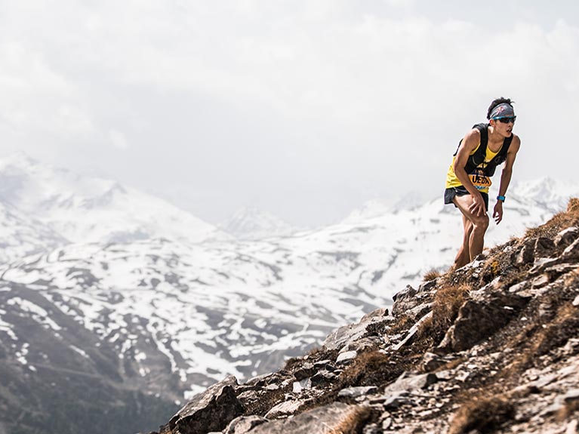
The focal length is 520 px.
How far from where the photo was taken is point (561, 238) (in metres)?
11.3

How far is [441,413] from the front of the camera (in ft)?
24.6

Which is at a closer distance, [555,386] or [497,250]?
[555,386]

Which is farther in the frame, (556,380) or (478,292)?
(478,292)

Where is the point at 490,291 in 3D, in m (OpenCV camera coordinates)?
(4.17, 1.55, 10.73)

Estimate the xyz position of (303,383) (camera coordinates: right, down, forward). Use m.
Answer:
(0.36, 4.28, 13.44)

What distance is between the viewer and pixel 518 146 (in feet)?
44.1

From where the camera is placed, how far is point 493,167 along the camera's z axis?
1354 centimetres

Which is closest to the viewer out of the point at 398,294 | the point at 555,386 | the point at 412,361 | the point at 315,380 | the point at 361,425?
the point at 555,386

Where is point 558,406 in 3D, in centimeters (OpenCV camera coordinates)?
(319, 225, 610)

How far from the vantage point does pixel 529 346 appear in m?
7.98

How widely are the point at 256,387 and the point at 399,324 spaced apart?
15.9ft

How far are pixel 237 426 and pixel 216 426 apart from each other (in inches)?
94.2

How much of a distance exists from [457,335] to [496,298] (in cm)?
103

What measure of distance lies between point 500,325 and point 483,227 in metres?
5.27

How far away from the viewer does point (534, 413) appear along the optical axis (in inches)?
247

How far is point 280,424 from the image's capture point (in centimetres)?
973

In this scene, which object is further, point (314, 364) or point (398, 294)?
point (398, 294)

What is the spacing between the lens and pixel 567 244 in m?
11.0

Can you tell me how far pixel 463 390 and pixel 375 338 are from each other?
5977 mm

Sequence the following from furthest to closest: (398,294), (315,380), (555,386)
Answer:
(398,294), (315,380), (555,386)

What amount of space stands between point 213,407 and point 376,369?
211 inches

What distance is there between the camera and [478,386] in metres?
7.67
